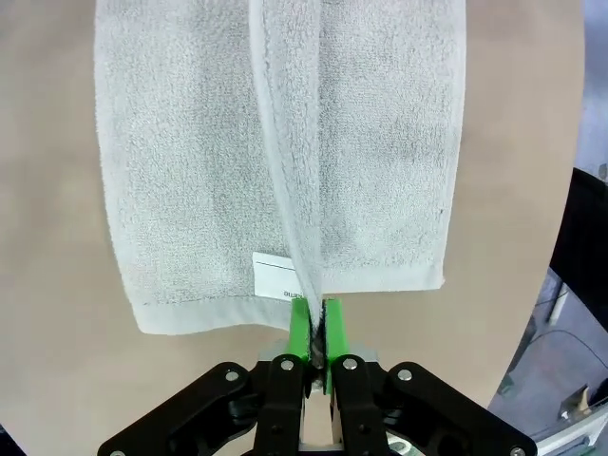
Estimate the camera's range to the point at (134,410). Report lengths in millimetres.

248

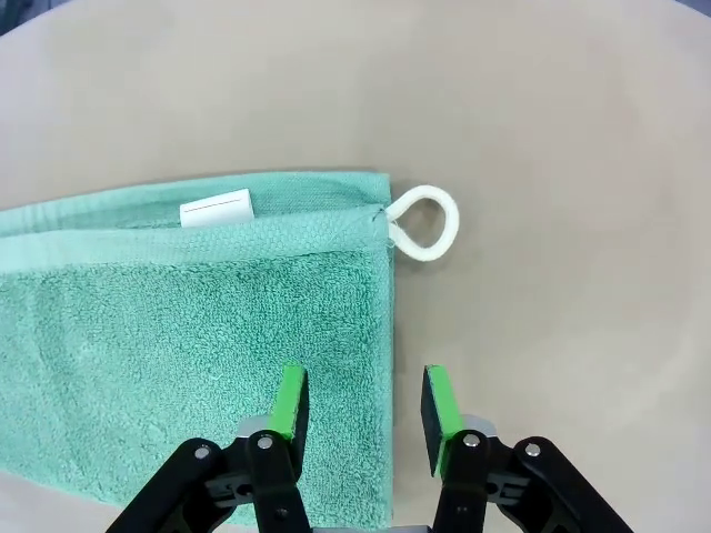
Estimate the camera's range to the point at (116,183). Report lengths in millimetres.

157

